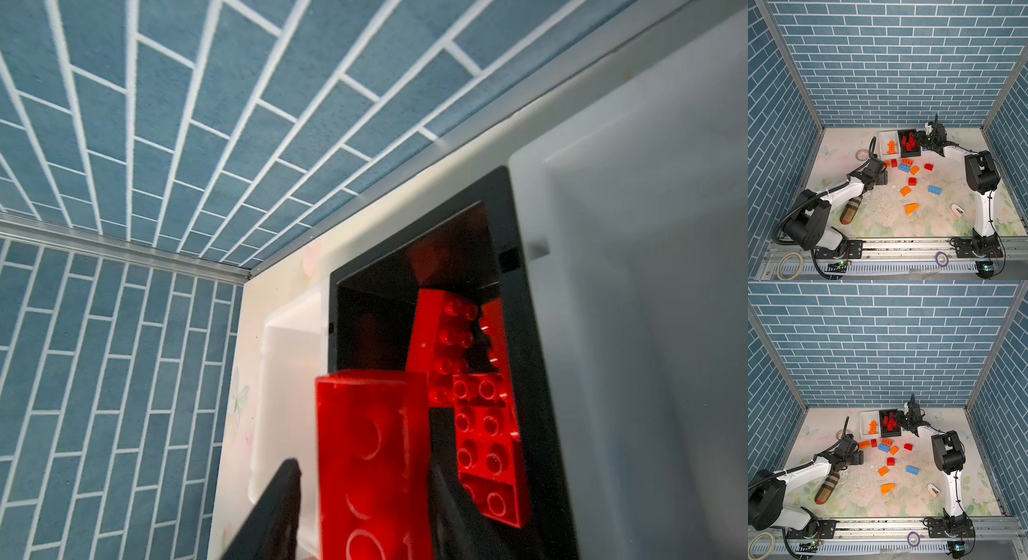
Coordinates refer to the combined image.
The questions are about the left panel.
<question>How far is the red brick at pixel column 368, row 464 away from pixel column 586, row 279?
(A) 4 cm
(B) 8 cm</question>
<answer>B</answer>
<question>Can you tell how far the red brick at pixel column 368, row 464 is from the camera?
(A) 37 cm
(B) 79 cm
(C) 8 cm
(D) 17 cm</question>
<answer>C</answer>
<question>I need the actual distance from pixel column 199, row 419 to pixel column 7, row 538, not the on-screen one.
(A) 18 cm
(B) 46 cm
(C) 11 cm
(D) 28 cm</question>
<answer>D</answer>
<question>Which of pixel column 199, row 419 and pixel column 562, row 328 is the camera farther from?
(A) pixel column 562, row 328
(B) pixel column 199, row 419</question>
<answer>B</answer>
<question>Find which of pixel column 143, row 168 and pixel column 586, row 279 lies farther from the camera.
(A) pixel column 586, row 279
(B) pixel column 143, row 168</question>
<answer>B</answer>
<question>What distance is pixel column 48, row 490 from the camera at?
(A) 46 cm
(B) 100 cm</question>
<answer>A</answer>
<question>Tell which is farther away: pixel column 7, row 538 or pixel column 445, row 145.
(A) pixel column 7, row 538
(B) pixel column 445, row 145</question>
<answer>A</answer>
